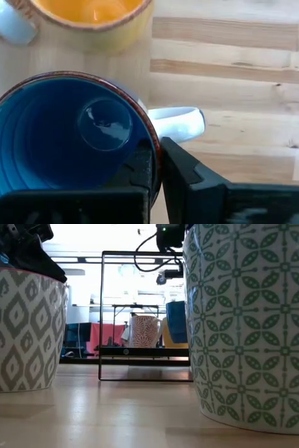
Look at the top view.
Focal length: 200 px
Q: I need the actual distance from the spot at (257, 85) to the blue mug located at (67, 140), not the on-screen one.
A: 25.5 centimetres
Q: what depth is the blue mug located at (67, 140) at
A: 15.1 centimetres
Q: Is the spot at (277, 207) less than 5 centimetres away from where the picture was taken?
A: yes
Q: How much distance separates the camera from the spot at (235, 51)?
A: 27.9 centimetres
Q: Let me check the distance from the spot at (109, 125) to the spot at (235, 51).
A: 20.7 centimetres
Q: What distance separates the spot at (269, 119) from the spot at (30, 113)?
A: 29.2 centimetres
